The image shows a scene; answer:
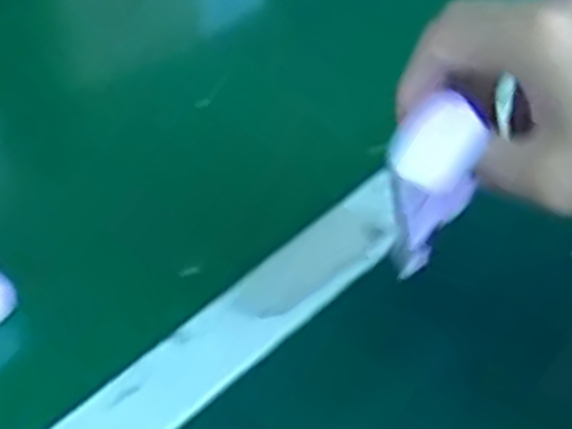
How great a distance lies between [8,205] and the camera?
2.754ft

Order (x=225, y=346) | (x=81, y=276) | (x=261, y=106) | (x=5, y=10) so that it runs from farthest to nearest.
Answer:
1. (x=261, y=106)
2. (x=81, y=276)
3. (x=5, y=10)
4. (x=225, y=346)

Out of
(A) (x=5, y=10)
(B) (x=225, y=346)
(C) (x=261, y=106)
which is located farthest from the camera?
(C) (x=261, y=106)

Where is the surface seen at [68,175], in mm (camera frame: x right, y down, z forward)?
(-192, -34, 917)

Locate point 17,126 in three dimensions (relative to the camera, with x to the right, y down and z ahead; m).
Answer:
(-0.225, -0.074, 0.867)

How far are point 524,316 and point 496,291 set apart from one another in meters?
0.03

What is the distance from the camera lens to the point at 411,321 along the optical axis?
0.64 metres

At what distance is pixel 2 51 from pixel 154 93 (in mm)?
162

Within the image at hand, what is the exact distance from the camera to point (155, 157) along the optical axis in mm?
976

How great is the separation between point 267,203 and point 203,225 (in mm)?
71

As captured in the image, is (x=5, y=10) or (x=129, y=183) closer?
(x=5, y=10)

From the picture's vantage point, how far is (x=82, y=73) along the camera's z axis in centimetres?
89.5

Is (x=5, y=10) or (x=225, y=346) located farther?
(x=5, y=10)

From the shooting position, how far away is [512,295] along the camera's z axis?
58.0 cm

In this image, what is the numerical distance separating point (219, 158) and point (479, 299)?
0.47 m

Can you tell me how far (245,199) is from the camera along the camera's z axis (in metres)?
1.05

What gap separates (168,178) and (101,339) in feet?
0.59

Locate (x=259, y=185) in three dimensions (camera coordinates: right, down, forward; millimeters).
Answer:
(-27, -30, 1046)

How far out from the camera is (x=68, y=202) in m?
0.92

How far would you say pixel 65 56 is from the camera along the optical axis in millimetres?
875

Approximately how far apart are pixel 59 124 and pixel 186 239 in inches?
7.18

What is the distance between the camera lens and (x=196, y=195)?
101.1 centimetres

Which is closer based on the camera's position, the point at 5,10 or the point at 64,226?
the point at 5,10
